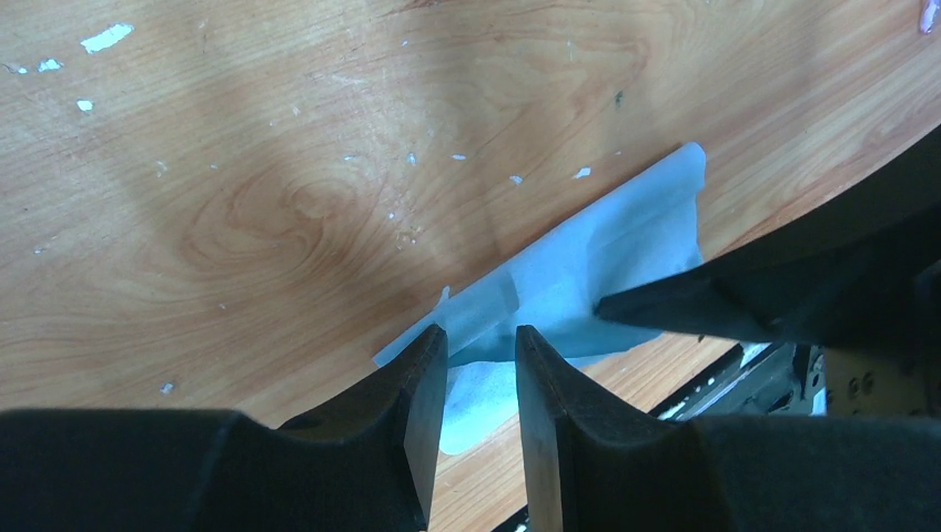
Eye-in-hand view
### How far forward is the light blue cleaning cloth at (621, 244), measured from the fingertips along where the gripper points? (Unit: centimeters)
4.1cm

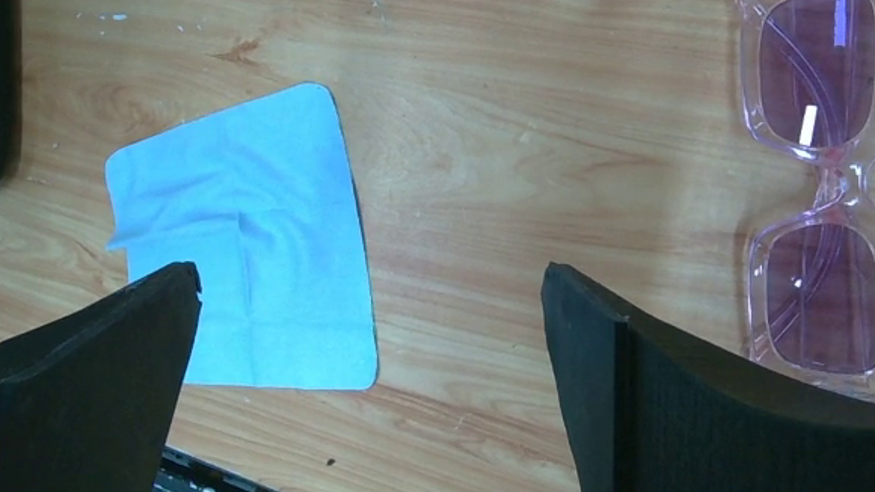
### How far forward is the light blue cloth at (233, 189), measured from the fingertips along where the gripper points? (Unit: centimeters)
11.9cm

